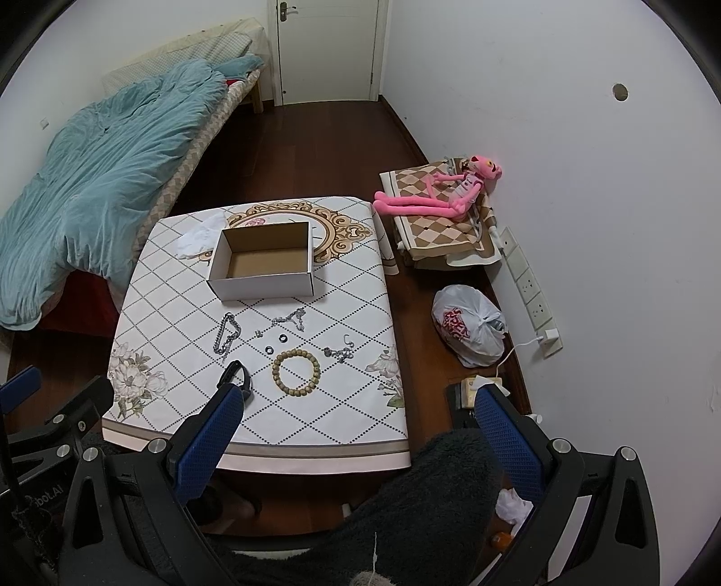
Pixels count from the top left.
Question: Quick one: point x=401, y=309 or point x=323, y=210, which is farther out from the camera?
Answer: Point x=401, y=309.

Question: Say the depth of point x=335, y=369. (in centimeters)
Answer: The camera is 42.8 centimeters from point x=335, y=369.

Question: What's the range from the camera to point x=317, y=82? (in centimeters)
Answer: That's 180.5 centimeters.

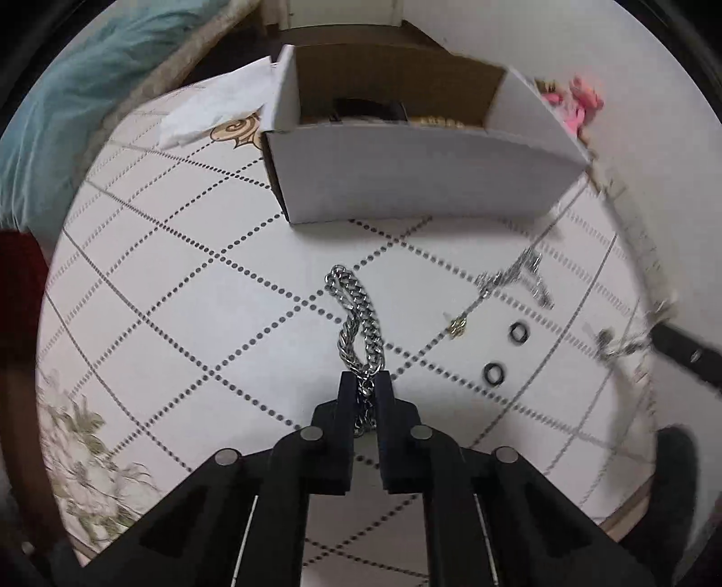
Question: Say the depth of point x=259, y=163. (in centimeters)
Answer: The camera is 17.2 centimeters from point x=259, y=163.

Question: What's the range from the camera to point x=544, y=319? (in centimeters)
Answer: That's 14.9 centimeters.

